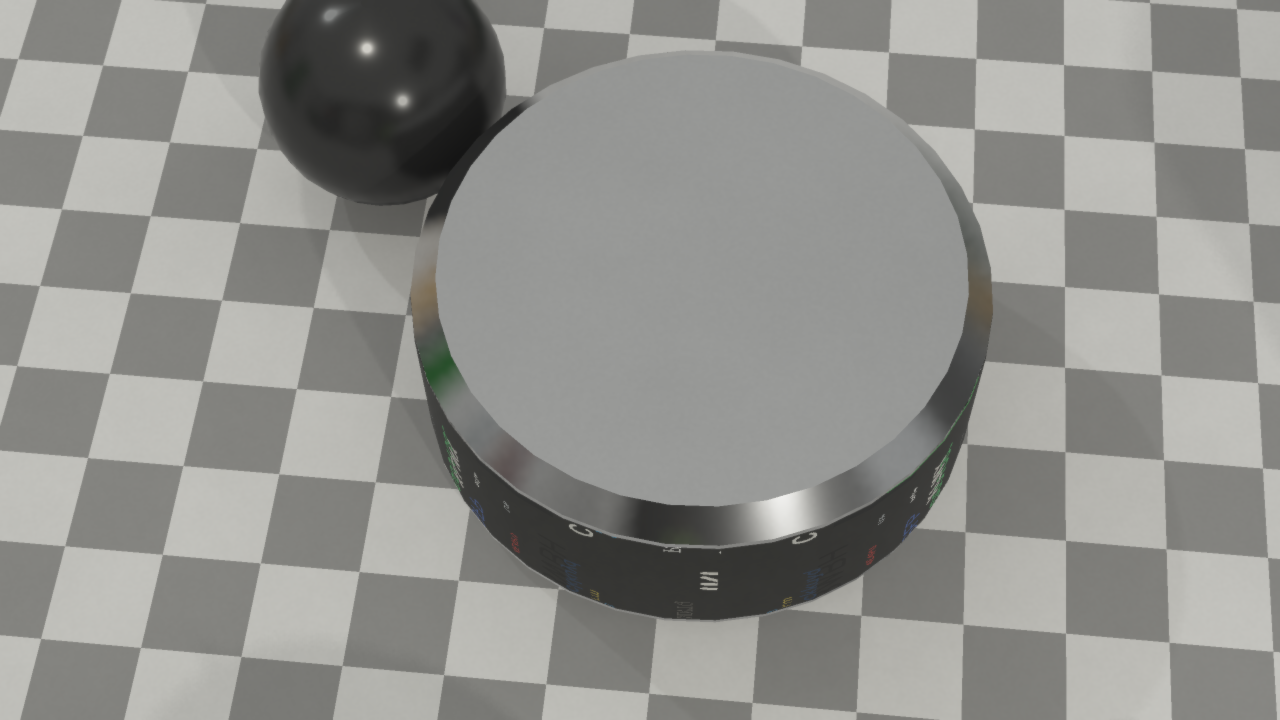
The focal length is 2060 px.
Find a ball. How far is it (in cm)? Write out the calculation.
Location: (380, 92)
Edges: (261, 103), (504, 103)
Apparent span = 504 - 261 = 243 px
Actual span ~ 3.8 cm
Depth = focal length * actual span / apparent span = 2060 * 3.8 / 243 = 32.2 cm
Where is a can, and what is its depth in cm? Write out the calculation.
Location: (700, 332)
Edges: (420, 367), (992, 303)
Apparent span = sqrt((992 - 420)**2 + (367 - 303)**2) = 576 px
Actual span ~ 8.3 cm
Depth = focal length * actual span / apparent span = 2060 * 8.3 / 576 = 29.7 cm
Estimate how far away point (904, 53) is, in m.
0.360
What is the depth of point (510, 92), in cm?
35.7
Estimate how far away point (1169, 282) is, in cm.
33.6
